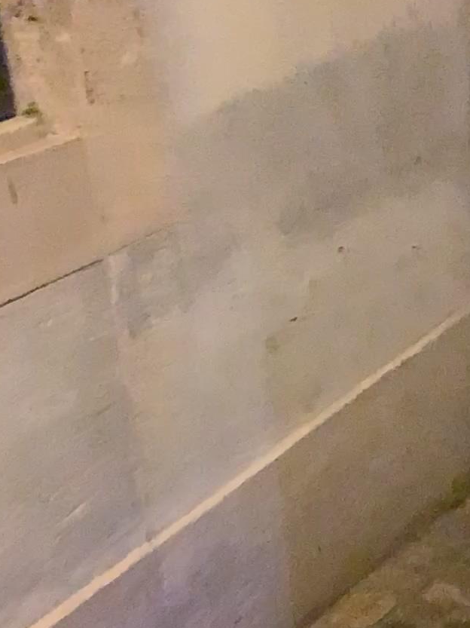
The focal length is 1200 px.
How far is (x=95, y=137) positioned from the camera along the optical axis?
156cm

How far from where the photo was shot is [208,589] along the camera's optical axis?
1871 mm

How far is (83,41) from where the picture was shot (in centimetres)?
153

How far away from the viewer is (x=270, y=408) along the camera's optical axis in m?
1.97

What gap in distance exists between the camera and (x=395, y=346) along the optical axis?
2257 mm

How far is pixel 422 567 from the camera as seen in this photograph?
2296 mm

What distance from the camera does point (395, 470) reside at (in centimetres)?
231

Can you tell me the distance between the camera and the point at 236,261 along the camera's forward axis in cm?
184

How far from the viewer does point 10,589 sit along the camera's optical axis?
1543 mm

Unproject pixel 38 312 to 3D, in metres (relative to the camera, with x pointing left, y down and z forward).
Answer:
(0.24, 0.00, 1.52)

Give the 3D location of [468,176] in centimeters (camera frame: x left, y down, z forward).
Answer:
(-47, -28, 242)

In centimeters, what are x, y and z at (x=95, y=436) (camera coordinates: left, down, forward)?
(19, 17, 163)
